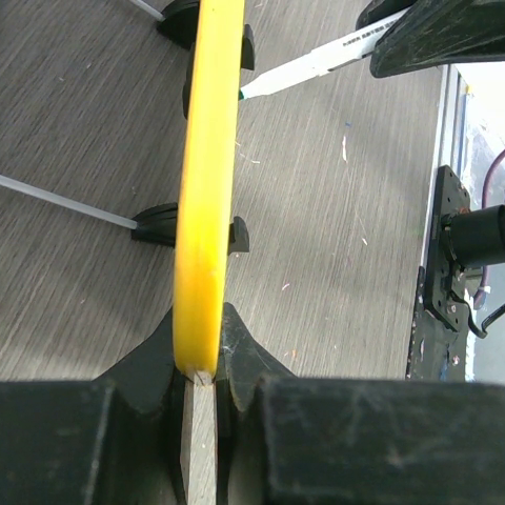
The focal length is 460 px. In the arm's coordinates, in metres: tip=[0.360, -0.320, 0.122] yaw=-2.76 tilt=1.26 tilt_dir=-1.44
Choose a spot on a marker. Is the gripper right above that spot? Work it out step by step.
Marker: pixel (352, 46)
Spot straight below the gripper: (77, 338)
Gap right in the image ≈ 0.032 m
Gap up in the image ≈ 0.092 m
Image right, in the arm's axes = (cos(yaw), sin(yaw)) = (cos(-2.76), sin(-2.76)) = (-0.928, -0.372)
Image up, in the arm's axes = (-sin(yaw), cos(yaw)) = (0.372, -0.928)
Move = gap right × image right + gap up × image up = 0.032 × (-0.928, -0.372) + 0.092 × (0.372, -0.928) = (0.005, -0.097) m
Goal = tip + move = (0.360, -0.320) + (0.005, -0.097) = (0.365, -0.417) m
Distance to move = √(0.005² + (-0.097)²) = 0.097 m
Lined up (within 0.02 m)? 0.097 ≥ 0.02, so no
